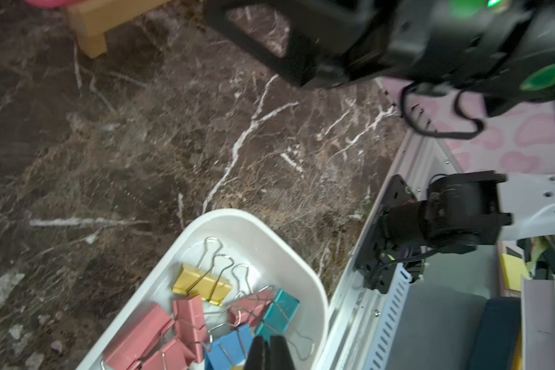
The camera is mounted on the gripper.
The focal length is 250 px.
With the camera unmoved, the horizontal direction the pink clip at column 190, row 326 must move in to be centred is right.
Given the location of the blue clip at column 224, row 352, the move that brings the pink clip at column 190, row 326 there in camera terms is 29 millimeters right, 23 millimeters down and 3 millimeters forward.
